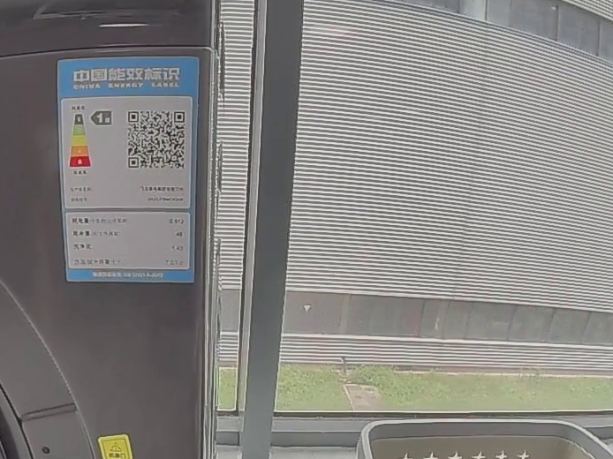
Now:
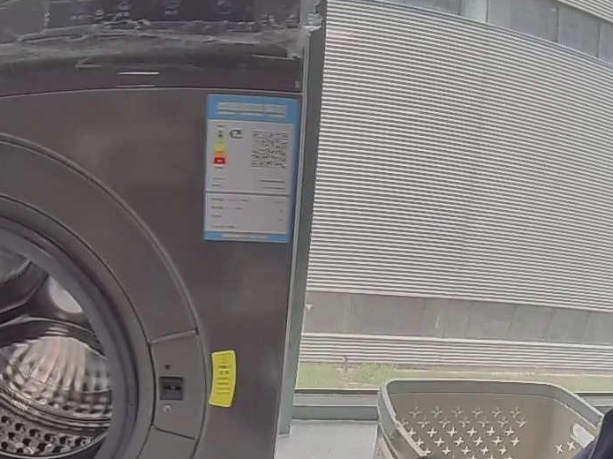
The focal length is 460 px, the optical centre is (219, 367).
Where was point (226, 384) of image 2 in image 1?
out of view
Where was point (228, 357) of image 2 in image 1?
[120, 443]
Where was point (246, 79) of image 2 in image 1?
[116, 34]
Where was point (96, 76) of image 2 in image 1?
out of view
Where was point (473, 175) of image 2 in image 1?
[475, 175]
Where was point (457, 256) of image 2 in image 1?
[457, 265]
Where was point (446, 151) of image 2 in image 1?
[444, 148]
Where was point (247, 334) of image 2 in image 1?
[146, 412]
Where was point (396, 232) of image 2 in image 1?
[388, 239]
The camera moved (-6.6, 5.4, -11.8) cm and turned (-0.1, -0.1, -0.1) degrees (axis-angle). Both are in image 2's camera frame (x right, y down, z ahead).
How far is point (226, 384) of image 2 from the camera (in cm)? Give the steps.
Match in image 1: out of view, so can't triangulate
Depth by eye ~ 40.4 cm
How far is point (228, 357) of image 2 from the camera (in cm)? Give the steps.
Match in image 1: (120, 443)
Lens distortion: small
With the camera's turn undone = (120, 443) rotated by (0.1, 0.1, 0.1) degrees = (121, 442)
Disparity in x = 121 - 228 = -107 px
Pixels from centre = 121 - 219 = -98 px
Depth = (focal length * move right - pixels from centre * move ahead) / disparity = (460 * (-6.6) - (-98) * (-11.8)) / (-107) = (-3036 - 1156.4) / (-107) = -4192.4 / (-107) = 39.2 cm
